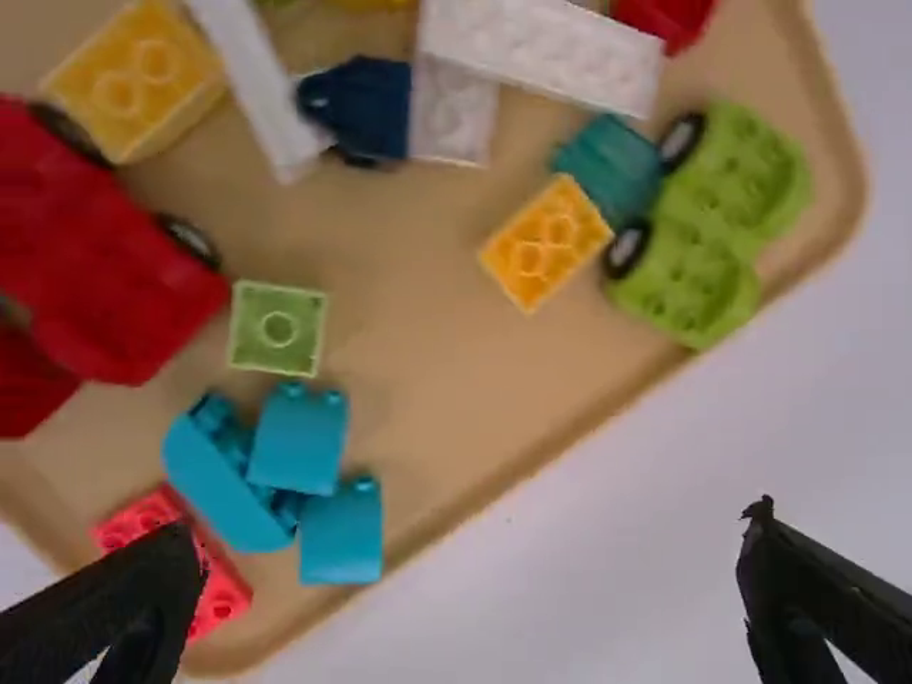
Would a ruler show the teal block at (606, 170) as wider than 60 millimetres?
No.
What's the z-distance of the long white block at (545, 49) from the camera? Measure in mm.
204 millimetres.
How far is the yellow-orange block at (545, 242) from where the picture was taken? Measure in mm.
218 millimetres.
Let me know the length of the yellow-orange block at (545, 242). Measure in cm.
4.9 centimetres.
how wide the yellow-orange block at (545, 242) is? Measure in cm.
3.3 centimetres.
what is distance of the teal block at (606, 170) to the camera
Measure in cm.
22.4 centimetres.
